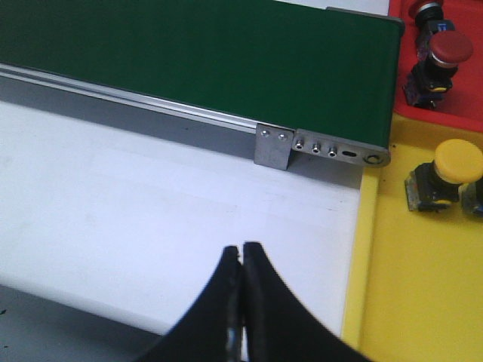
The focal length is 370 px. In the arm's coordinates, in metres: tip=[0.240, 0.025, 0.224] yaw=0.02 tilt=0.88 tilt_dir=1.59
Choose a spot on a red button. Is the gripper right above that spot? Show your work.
Red button: pixel (450, 47)
Going straight down, the gripper lands at: (251, 342)
Gap right in the picture ~ 0.190 m
Gap up in the picture ~ 0.236 m
Picture right, in the arm's axes = (cos(yaw), sin(yaw)) = (cos(0.02), sin(0.02)) = (1.000, 0.020)
Picture up, in the arm's axes = (-sin(yaw), cos(yaw)) = (-0.020, 1.000)
Move = gap right * picture right + gap up * picture up = 0.190 * (1.000, 0.020) + 0.236 * (-0.020, 1.000) = (0.185, 0.240) m
New position = tip + move = (0.240, 0.025) + (0.185, 0.240) = (0.425, 0.265) m
Distance to move = sqrt(0.185**2 + 0.240**2) = 0.303 m
Lined up (within 0.02 m)? 0.303 >= 0.02, so no
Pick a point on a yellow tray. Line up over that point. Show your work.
Yellow tray: pixel (400, 302)
Going straight down, the gripper lands at: (251, 342)
Gap right in the picture ~ 0.125 m
Gap up in the picture ~ 0.029 m
Picture right, in the arm's axes = (cos(yaw), sin(yaw)) = (cos(0.02), sin(0.02)) = (1.000, 0.020)
Picture up, in the arm's axes = (-sin(yaw), cos(yaw)) = (-0.020, 1.000)
Move = gap right * picture right + gap up * picture up = 0.125 * (1.000, 0.020) + 0.029 * (-0.020, 1.000) = (0.124, 0.032) m
New position = tip + move = (0.240, 0.025) + (0.124, 0.032) = (0.364, 0.057) m
Distance to move = sqrt(0.124**2 + 0.032**2) = 0.128 m
Lined up already (within 0.02 m)? 0.128 >= 0.02, so no
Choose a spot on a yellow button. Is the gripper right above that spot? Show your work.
Yellow button: pixel (459, 160)
Going straight down, the gripper lands at: (251, 342)
Gap right in the picture ~ 0.164 m
Gap up in the picture ~ 0.119 m
Picture right, in the arm's axes = (cos(yaw), sin(yaw)) = (cos(0.02), sin(0.02)) = (1.000, 0.020)
Picture up, in the arm's axes = (-sin(yaw), cos(yaw)) = (-0.020, 1.000)
Move = gap right * picture right + gap up * picture up = 0.164 * (1.000, 0.020) + 0.119 * (-0.020, 1.000) = (0.162, 0.122) m
New position = tip + move = (0.240, 0.025) + (0.162, 0.122) = (0.402, 0.147) m
Distance to move = sqrt(0.162**2 + 0.122**2) = 0.203 m
Lined up (within 0.02 m)? 0.203 >= 0.02, so no
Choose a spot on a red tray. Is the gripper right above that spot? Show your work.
Red tray: pixel (453, 113)
Going straight down, the gripper lands at: (251, 342)
Gap right in the picture ~ 0.221 m
Gap up in the picture ~ 0.219 m
Picture right, in the arm's axes = (cos(yaw), sin(yaw)) = (cos(0.02), sin(0.02)) = (1.000, 0.020)
Picture up, in the arm's axes = (-sin(yaw), cos(yaw)) = (-0.020, 1.000)
Move = gap right * picture right + gap up * picture up = 0.221 * (1.000, 0.020) + 0.219 * (-0.020, 1.000) = (0.217, 0.223) m
New position = tip + move = (0.240, 0.025) + (0.217, 0.223) = (0.457, 0.248) m
Distance to move = sqrt(0.217**2 + 0.223**2) = 0.311 m
Lined up (within 0.02 m)? 0.311 >= 0.02, so no
